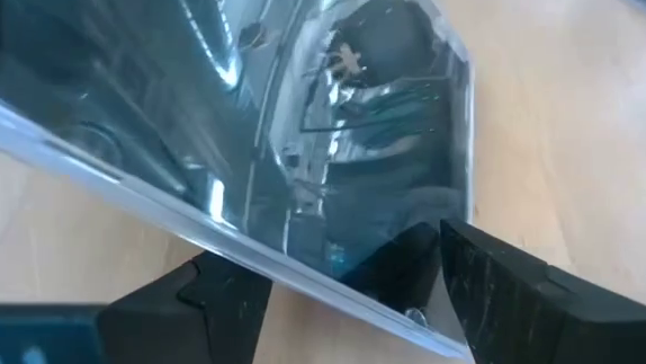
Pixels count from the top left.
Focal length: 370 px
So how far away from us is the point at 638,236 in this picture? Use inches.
approximately 5.7 inches
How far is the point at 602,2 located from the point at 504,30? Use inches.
approximately 3.5 inches
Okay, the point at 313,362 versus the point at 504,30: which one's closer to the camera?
the point at 313,362
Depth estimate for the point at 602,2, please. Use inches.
approximately 9.0 inches
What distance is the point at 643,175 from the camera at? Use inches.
approximately 6.4 inches
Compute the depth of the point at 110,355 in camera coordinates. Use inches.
approximately 1.5 inches
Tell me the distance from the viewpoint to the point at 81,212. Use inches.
approximately 4.7 inches
